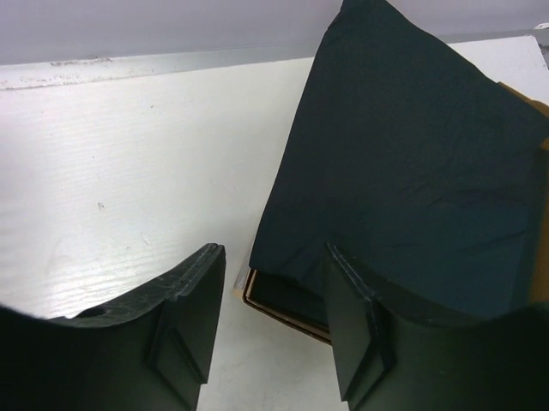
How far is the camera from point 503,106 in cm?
26.4

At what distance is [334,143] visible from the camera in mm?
235

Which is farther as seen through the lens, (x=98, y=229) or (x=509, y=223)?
(x=509, y=223)

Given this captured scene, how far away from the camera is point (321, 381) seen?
0.769 feet

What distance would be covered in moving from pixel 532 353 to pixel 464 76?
29.4 cm

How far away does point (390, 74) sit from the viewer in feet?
0.851

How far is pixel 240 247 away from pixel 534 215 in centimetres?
23.0

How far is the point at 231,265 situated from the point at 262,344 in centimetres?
5.8

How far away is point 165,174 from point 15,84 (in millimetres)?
121

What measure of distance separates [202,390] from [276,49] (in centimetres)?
26.4

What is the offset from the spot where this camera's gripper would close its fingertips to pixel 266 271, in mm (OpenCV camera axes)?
(-1, 17, 33)

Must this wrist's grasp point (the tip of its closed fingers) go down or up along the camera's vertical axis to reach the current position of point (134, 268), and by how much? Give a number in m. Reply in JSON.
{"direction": "down", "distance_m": 0.024}

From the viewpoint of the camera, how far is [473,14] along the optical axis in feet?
1.009

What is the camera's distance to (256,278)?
0.591 feet

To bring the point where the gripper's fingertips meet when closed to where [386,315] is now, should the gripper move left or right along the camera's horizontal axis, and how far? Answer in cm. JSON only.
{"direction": "right", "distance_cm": 2.6}

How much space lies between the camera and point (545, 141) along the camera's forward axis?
0.274 meters

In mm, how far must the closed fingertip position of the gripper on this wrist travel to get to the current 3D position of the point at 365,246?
101

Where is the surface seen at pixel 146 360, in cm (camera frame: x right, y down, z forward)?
(-2.3, 2.9, 6.2)

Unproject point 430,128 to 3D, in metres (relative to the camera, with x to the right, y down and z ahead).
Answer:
(0.120, -0.058, 0.257)

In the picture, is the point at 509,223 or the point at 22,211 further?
the point at 509,223

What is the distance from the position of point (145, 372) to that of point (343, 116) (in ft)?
0.713

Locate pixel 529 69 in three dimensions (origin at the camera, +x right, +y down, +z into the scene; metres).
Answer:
(0.262, -0.138, 0.341)

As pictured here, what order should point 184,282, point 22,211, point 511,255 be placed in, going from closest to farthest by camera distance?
point 184,282 → point 22,211 → point 511,255

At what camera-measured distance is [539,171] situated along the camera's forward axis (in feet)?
0.890

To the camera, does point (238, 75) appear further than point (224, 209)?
Yes

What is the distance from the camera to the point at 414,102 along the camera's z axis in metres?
0.260

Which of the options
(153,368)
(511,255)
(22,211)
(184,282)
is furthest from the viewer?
(511,255)
